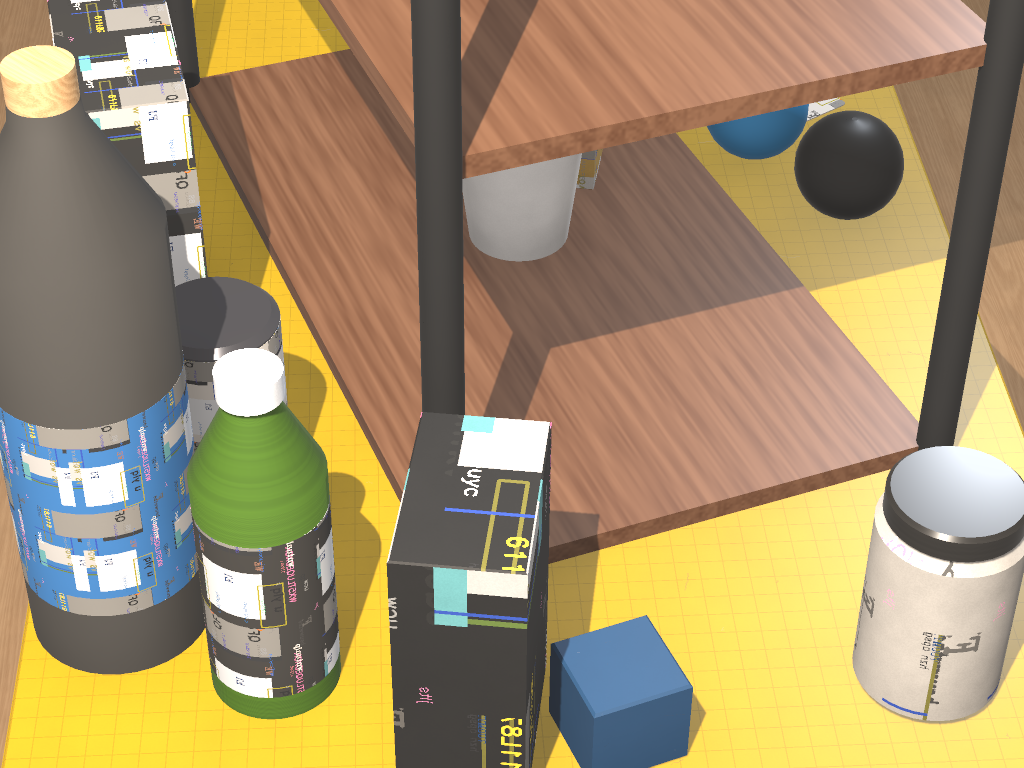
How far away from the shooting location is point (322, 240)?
1.271 metres

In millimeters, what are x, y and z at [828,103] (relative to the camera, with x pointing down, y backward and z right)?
(-187, -1413, 212)

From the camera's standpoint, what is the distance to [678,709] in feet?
3.124

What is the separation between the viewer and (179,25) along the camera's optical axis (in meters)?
1.373

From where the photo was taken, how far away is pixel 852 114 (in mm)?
1281

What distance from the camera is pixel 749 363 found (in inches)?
46.54

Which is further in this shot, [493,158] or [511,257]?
[511,257]

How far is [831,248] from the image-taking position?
128.7 centimetres

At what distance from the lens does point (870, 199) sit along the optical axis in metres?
1.275

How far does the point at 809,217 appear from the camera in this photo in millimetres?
1312

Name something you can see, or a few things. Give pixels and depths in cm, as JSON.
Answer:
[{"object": "box", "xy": [470, 593], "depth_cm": 86.0}, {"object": "ball", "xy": [849, 165], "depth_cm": 126.4}]

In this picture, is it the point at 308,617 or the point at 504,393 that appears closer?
the point at 308,617

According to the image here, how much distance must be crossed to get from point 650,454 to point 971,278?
19.3cm

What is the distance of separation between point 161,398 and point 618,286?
0.380 meters

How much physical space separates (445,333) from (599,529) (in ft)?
0.599

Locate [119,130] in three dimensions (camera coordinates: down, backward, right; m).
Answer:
(-0.124, -1.031, -0.191)

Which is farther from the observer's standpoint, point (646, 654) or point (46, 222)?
point (646, 654)

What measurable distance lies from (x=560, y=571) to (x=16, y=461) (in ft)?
0.930
